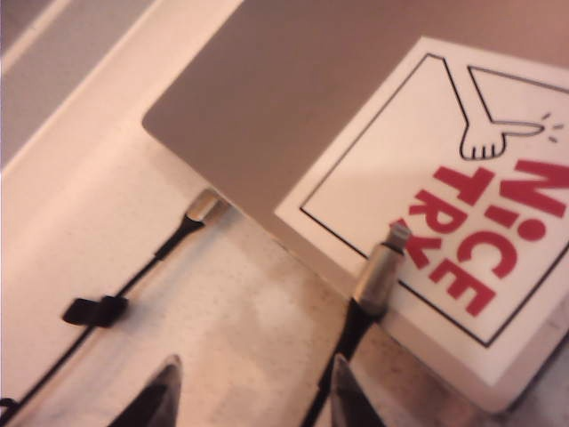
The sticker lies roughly 9.0 cm from the fingertips.
